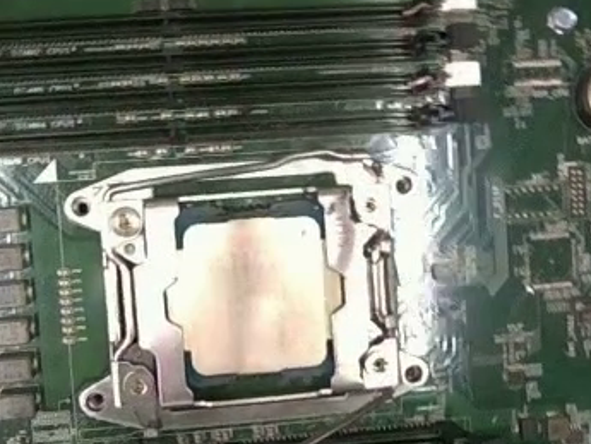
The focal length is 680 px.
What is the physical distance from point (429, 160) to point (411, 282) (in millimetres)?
37

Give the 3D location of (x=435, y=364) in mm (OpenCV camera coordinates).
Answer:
(42, 43, 212)

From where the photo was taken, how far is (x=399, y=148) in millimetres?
207

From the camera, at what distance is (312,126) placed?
0.655 feet

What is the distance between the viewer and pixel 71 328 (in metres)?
0.189

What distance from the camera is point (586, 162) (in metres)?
0.221

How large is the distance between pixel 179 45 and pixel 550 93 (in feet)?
0.374

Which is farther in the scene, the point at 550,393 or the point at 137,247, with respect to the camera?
the point at 550,393

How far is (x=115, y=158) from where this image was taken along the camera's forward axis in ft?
0.623

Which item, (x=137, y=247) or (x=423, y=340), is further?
(x=423, y=340)

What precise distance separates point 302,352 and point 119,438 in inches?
2.33

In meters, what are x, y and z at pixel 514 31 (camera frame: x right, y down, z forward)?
(0.066, -0.058, 0.215)

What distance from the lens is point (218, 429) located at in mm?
198

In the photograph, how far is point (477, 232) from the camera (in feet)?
0.701

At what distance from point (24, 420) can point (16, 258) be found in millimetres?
49

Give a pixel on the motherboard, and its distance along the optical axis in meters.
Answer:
[549, 271], 0.219 meters

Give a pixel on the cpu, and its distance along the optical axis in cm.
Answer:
[249,300], 19.1 cm

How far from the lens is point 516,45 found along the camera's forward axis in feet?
0.705
